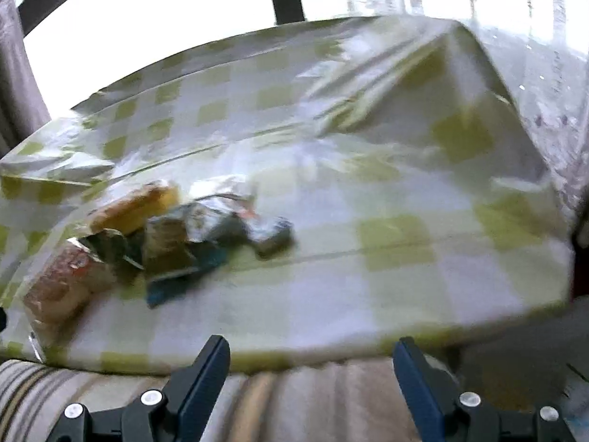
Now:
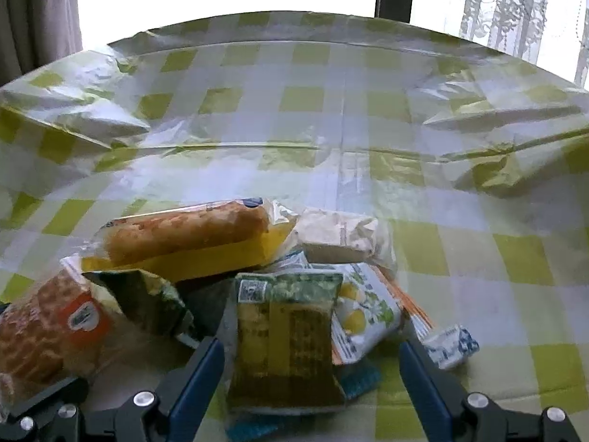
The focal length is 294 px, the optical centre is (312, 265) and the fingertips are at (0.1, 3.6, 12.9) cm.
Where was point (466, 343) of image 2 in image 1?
[281, 224]
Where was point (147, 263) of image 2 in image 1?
[109, 227]
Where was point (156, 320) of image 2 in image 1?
[114, 253]
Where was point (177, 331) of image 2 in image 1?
[123, 255]
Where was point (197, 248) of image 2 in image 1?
[131, 213]
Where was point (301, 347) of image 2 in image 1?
[168, 237]
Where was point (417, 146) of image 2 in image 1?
[293, 119]
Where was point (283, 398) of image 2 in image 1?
[166, 268]
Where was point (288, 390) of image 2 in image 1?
[167, 263]
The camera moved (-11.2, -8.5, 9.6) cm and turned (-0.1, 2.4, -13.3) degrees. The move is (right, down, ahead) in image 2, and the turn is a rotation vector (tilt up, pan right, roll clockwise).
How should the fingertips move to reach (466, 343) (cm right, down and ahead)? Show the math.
Match in image 1: (281, 224)
Lens distortion: too large to triangulate
Depth ≈ 14.4 cm
Right of the camera ≈ 8.6 cm
Down from the camera ≈ 4.3 cm
Offset = (right, down, depth) − fingertips = (8.6, 4.3, 14.4) − (0.1, 3.6, 12.9) = (8.5, 0.7, 1.5) cm
Between the fingers? no
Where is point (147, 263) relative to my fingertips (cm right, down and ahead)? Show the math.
Match in image 1: (109, 227)
Lens distortion: too large to triangulate
Depth ≈ 13.8 cm
Right of the camera ≈ -8.7 cm
Down from the camera ≈ -0.1 cm
Offset = (right, down, depth) − fingertips = (-8.7, -0.1, 13.8) − (0.1, 3.6, 12.9) = (-8.8, -3.7, 0.9) cm
Between the fingers? no
